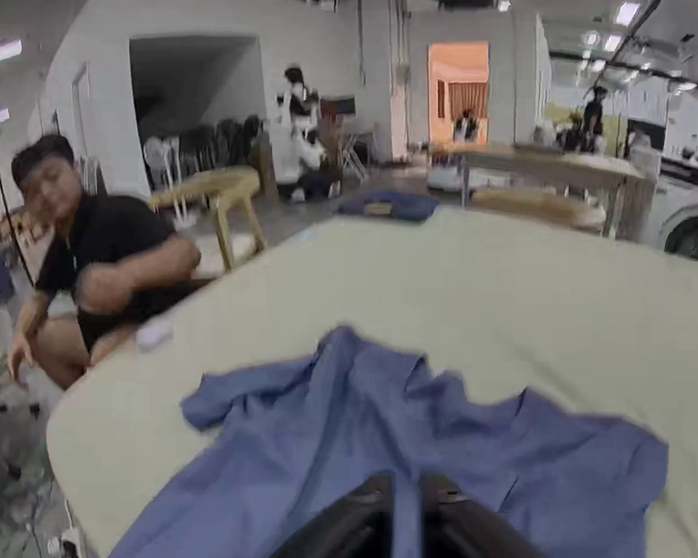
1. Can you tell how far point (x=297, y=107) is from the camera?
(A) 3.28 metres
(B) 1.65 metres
(A)
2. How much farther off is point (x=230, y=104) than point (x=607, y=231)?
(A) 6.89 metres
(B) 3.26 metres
(B)
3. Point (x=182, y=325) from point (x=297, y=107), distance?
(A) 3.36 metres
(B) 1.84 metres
(A)
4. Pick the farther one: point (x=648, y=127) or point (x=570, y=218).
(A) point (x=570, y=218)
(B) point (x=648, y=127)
(B)
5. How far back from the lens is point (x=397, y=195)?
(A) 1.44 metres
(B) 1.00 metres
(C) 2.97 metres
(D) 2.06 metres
(B)
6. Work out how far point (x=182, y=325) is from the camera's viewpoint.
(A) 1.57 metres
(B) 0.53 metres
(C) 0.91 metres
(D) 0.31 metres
(B)
